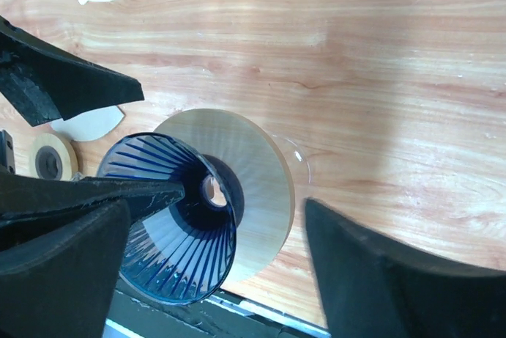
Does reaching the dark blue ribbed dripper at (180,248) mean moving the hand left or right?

left

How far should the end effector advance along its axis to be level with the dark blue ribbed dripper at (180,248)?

approximately 0.8 centimeters

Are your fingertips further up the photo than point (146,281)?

yes

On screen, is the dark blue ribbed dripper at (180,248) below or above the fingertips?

below

